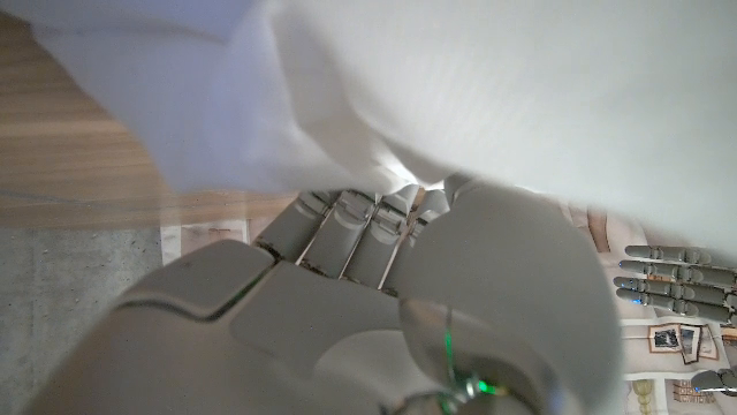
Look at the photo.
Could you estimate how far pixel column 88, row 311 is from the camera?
50.6 centimeters
